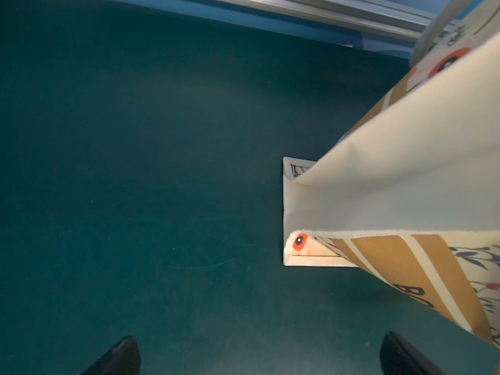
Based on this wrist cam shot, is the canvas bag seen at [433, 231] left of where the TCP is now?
No

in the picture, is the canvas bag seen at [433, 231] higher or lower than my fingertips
Higher

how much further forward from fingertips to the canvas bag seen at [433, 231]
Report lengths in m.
0.072 m

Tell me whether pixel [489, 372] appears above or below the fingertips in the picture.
Below

